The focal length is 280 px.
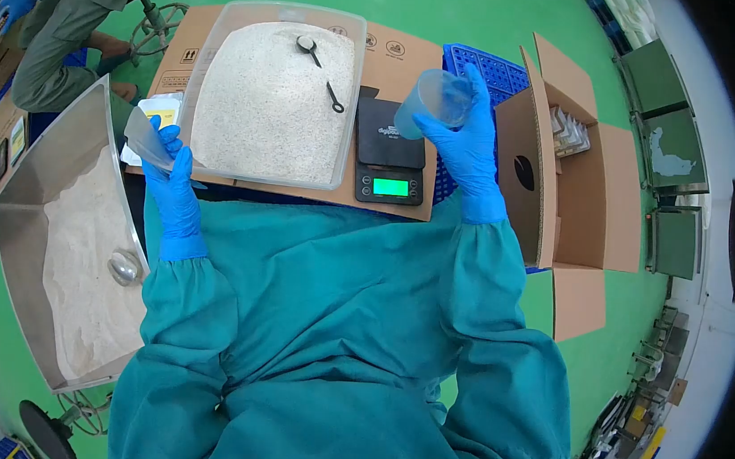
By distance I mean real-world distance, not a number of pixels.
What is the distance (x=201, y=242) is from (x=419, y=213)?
0.376 m

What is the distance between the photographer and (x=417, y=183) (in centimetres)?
49.9

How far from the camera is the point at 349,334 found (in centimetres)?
41.3

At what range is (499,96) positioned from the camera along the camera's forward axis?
607mm

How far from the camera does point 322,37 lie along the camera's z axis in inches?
17.72

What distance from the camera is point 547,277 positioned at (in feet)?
1.333

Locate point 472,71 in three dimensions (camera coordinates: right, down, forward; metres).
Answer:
(0.138, -0.197, 0.285)

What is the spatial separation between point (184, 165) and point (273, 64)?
10.25 inches

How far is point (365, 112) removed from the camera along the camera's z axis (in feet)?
1.518

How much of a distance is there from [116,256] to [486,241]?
0.954 m

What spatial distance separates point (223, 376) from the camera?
1.017 feet

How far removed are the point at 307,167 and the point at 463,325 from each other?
33.9 cm

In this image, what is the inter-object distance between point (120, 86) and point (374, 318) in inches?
39.31

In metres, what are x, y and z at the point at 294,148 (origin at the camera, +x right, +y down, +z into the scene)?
(-0.114, -0.131, 0.418)

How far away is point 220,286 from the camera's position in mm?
303

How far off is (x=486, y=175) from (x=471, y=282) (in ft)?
0.433

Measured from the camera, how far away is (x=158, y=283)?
0.255 meters

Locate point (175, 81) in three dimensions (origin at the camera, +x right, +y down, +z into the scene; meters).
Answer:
(-0.370, -0.308, 0.389)
